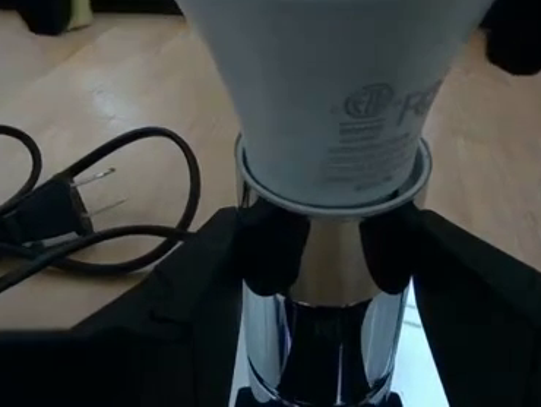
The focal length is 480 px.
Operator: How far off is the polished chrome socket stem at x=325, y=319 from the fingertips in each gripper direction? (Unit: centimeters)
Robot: left 0.2, down 1.1 and back 1.7
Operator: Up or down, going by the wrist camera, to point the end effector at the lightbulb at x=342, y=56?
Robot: up
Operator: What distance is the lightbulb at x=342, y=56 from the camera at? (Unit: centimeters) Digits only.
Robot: 5.9
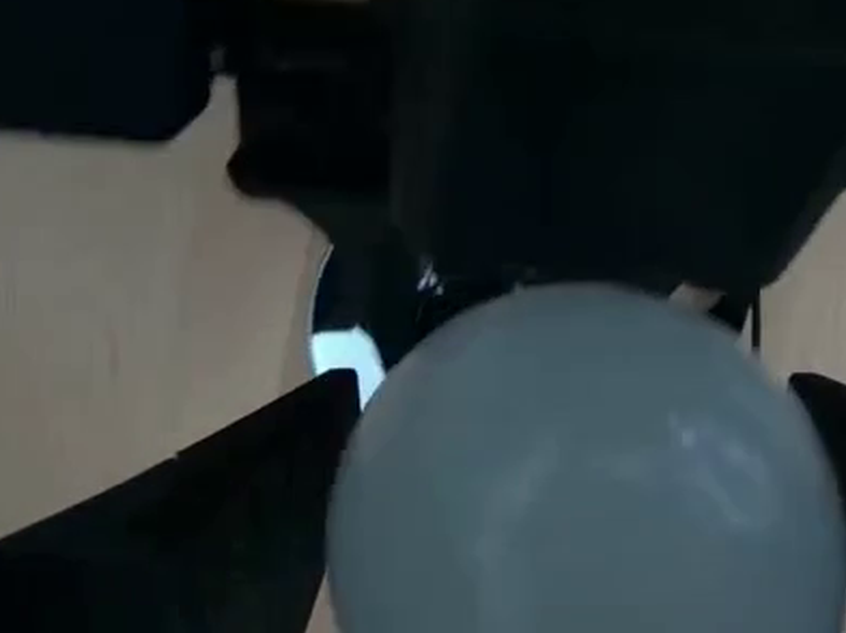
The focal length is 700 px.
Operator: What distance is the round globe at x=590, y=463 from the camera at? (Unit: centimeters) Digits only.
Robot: 7.5
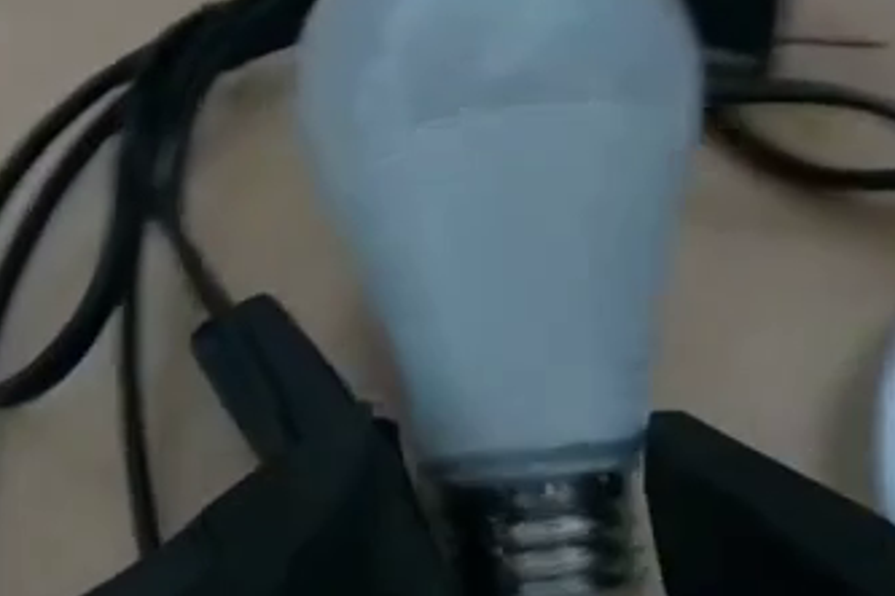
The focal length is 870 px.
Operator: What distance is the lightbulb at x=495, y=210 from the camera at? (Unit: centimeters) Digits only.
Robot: 11.5
